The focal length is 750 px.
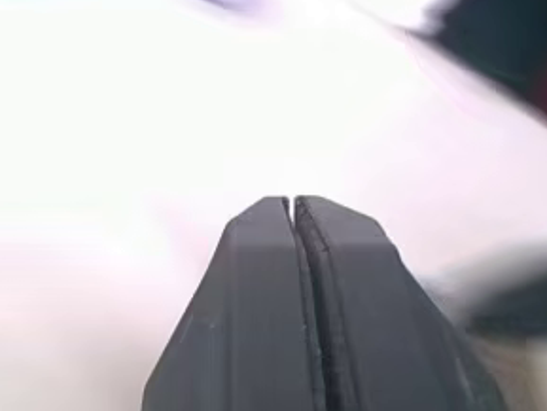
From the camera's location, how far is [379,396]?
0.06 metres

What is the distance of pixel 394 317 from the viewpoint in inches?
2.79

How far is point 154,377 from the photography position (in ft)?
0.24

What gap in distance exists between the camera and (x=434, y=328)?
0.236ft

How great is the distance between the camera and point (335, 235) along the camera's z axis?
80mm

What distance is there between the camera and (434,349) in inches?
2.72
